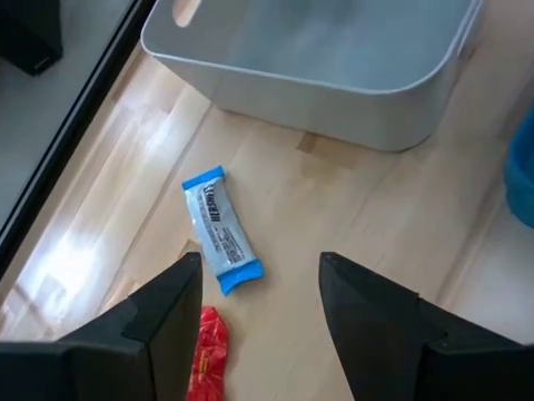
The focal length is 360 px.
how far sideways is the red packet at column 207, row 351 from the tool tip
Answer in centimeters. Left: 2.4 cm.
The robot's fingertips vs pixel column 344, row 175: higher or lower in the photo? Lower.
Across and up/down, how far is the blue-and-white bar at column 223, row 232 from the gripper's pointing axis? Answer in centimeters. Left: 1.5 cm, down: 4.8 cm.
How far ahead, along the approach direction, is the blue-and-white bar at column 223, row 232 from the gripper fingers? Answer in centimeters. 13.0 cm.
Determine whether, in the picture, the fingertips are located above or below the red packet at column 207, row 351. Above.
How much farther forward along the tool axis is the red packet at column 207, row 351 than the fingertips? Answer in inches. 3.6 in.
